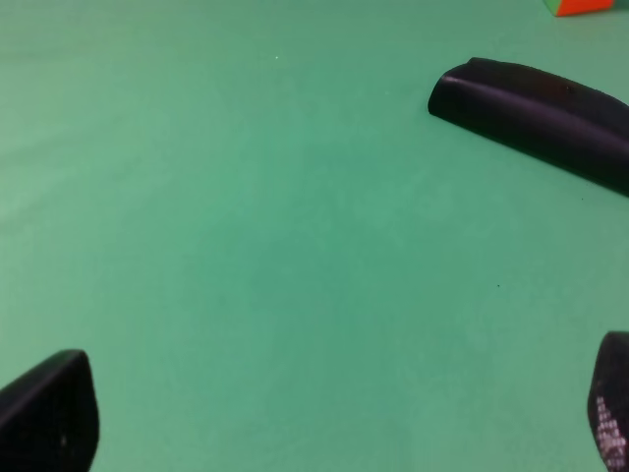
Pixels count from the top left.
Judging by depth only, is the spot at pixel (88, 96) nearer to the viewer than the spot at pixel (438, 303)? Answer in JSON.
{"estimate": false}
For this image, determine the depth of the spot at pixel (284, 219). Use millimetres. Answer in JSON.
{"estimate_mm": 415}
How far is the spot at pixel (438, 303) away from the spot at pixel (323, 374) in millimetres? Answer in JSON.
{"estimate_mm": 87}
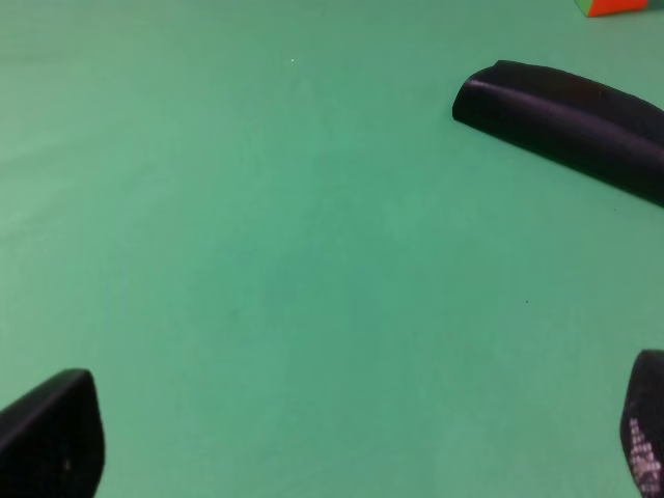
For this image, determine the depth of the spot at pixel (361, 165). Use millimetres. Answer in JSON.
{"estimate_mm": 446}
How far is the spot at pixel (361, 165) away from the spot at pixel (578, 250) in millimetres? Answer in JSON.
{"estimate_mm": 155}
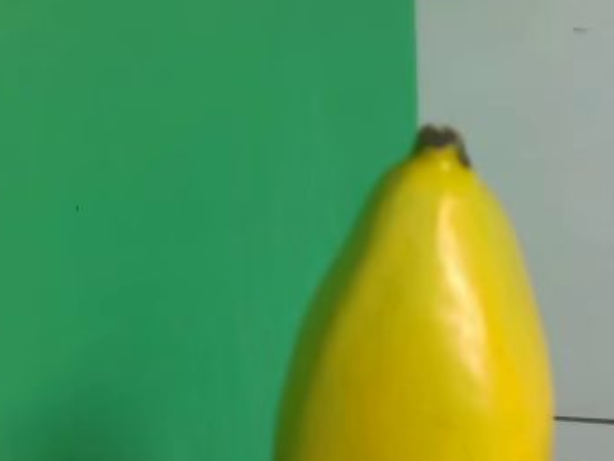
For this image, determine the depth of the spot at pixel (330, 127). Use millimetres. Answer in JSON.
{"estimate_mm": 591}
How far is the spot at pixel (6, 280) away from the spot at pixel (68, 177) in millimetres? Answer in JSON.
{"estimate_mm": 48}
